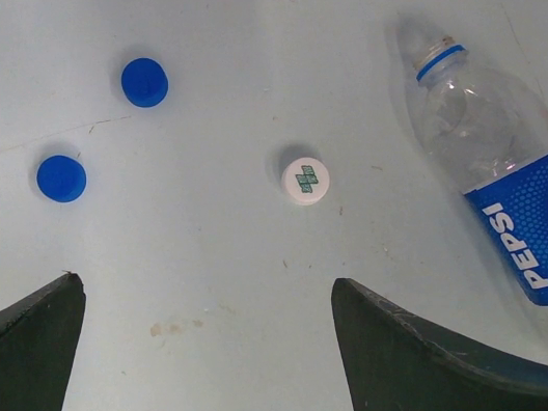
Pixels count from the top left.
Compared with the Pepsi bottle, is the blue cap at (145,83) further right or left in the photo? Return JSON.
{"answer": "left"}

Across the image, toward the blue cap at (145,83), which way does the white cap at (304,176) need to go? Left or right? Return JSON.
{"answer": "left"}

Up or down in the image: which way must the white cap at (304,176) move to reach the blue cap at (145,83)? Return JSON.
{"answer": "up"}

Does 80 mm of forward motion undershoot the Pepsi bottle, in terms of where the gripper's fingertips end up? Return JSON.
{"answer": true}

